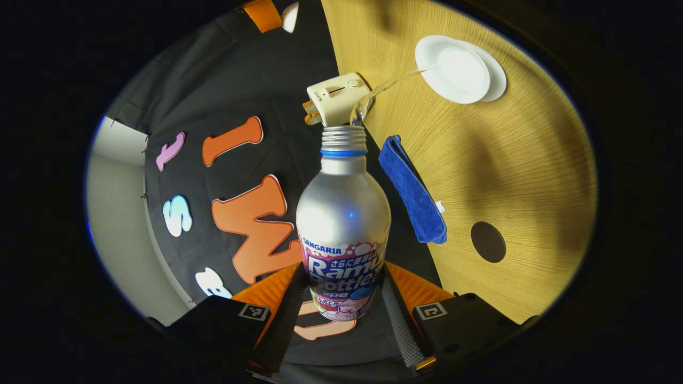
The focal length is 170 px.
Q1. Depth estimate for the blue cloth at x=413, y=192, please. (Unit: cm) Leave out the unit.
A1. 47.1

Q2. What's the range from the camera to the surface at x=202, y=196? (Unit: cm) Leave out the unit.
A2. 55.5

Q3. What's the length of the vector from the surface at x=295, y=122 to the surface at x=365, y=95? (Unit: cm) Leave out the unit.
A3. 33.0

